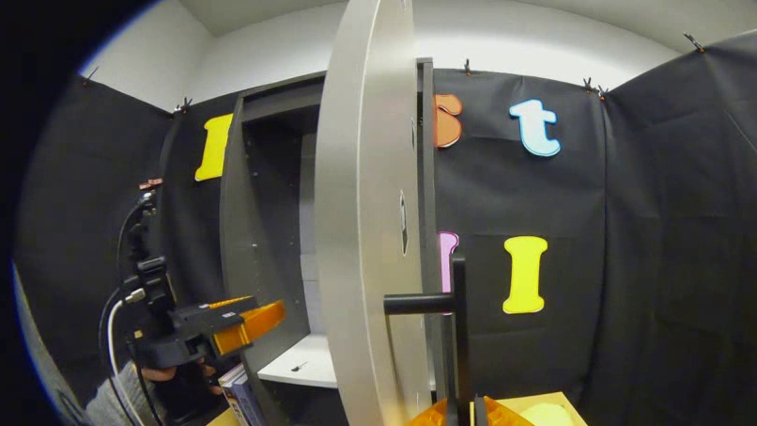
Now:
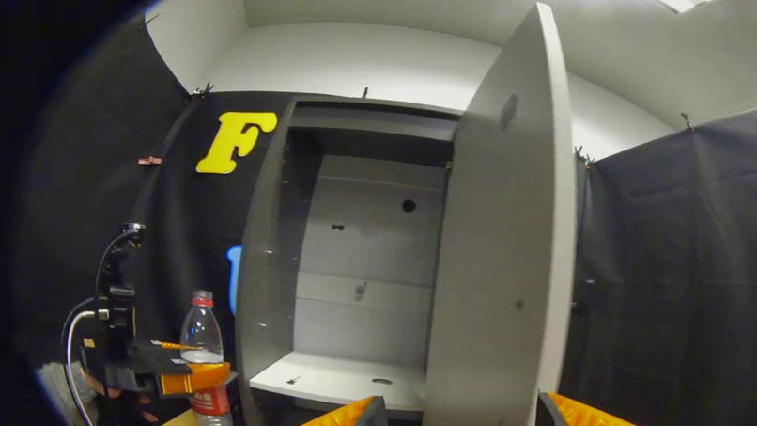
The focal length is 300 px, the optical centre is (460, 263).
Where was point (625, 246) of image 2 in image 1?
[654, 179]
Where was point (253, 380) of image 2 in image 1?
[260, 372]
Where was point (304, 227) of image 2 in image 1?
[297, 210]
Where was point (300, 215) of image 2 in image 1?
[289, 200]
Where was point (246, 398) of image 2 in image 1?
[258, 390]
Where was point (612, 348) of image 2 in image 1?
[654, 295]
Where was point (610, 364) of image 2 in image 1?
[652, 314]
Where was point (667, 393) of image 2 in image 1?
[714, 348]
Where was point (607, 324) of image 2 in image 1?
[645, 269]
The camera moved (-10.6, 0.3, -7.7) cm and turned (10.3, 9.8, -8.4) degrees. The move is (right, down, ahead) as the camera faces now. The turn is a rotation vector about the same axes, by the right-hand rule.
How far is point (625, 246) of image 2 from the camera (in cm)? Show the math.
Match in image 1: (654, 179)
Lens distortion: too large to triangulate
Depth by eye ~ 100.0 cm
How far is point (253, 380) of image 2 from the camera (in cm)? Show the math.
Match in image 1: (260, 372)
Lens distortion: too large to triangulate
Depth by eye ~ 42.2 cm
